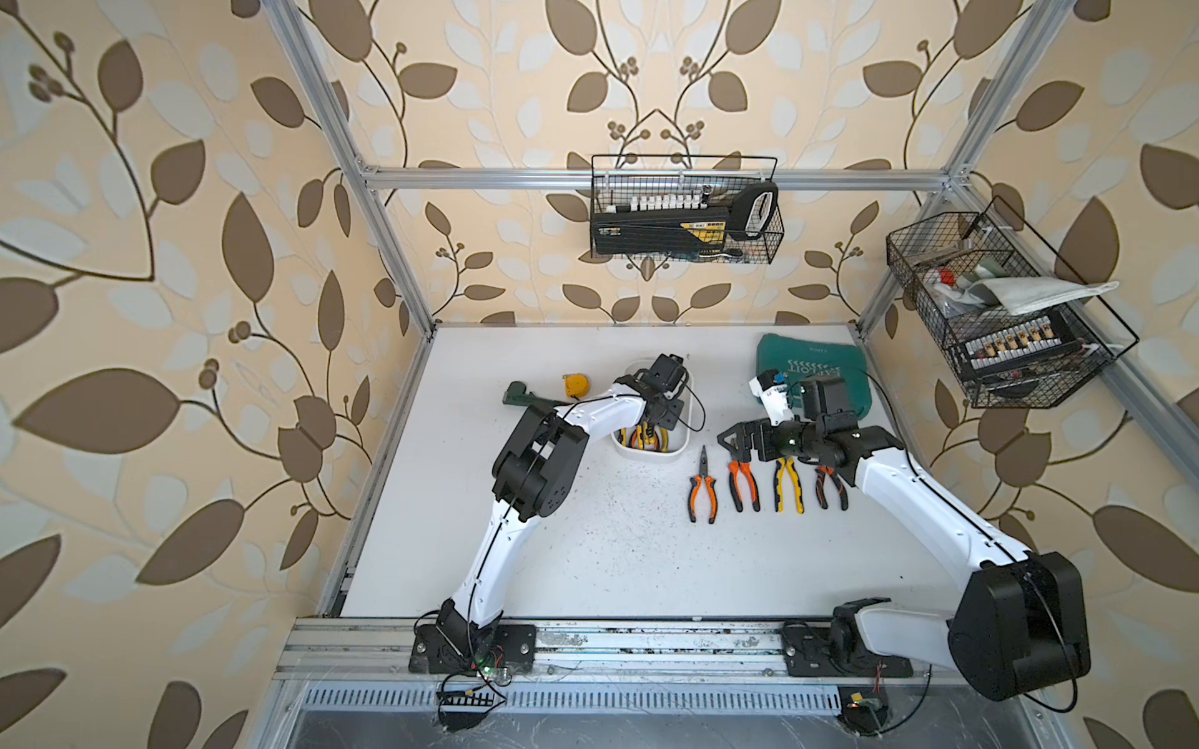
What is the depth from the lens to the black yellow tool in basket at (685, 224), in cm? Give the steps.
Real size ≈ 11.2 cm
Edge pixels: (682, 193), (688, 255)
Apparent size = √((688 - 682)² + (255 - 193)²) = 62 px
Focal length ≈ 460 px
Depth = focal length × real size / apparent size = 460 × 11.2 / 62 = 83.1 cm
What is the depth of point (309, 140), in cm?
82.9
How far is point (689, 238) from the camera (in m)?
0.855
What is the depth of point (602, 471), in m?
0.966
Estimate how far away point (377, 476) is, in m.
1.010
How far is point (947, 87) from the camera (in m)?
0.819
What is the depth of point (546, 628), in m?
0.784
